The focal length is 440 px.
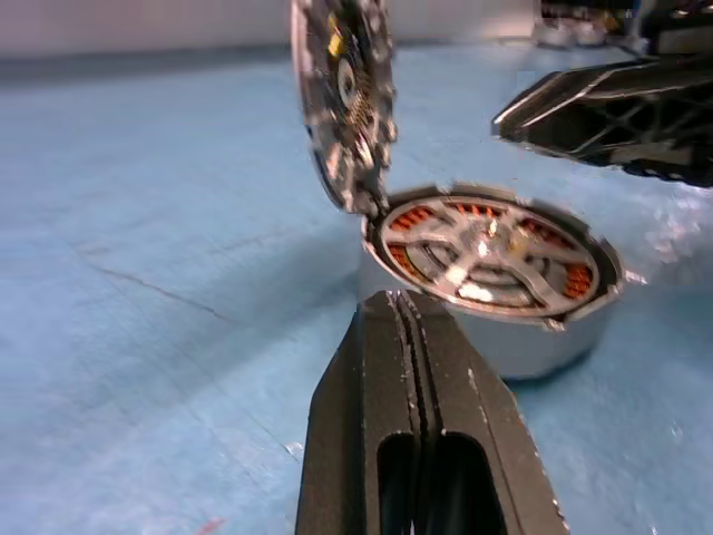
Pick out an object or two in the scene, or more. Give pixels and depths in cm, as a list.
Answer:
- spoked rotor (490, 251): 16.5 cm

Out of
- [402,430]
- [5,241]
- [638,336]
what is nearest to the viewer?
[402,430]

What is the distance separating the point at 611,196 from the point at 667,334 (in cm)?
15.1

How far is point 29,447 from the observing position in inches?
4.65

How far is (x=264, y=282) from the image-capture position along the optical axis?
0.186 metres

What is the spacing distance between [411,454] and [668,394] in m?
0.136

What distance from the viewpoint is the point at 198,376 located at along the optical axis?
14.2 cm

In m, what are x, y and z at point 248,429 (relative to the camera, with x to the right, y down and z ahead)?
(-0.031, 0.046, 0.127)

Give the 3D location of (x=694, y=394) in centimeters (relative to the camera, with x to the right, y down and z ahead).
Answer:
(11.8, 4.2, 15.3)

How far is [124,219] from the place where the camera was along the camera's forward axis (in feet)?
0.721

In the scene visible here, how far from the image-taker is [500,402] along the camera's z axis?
2.63 inches

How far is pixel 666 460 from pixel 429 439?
110 millimetres

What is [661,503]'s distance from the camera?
118 millimetres

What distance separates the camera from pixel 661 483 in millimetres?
123

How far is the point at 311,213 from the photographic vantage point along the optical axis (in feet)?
0.788

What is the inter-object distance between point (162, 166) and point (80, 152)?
0.063 metres

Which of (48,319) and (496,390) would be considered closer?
(496,390)

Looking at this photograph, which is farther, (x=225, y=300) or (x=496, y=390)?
(x=225, y=300)
